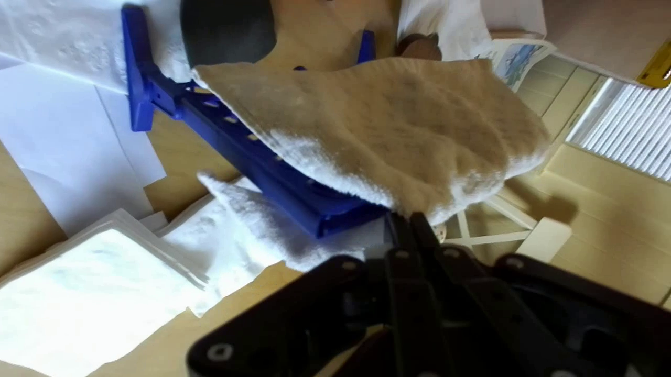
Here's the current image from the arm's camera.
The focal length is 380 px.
estimated 3D distance, pixel [20, 291] to the blue rack located at [267, 177]:
28.5 centimetres
camera range to pixel [21, 233]:
32.0 centimetres
the blue rack located at [267, 177] camera range:
18.8 centimetres
more remote of pixel [268, 284] and pixel [609, 230]:
Pixel [609, 230]
depth reading for pixel [552, 230]:
119.4 centimetres
further back: pixel [287, 47] or pixel [20, 291]:
Pixel [287, 47]
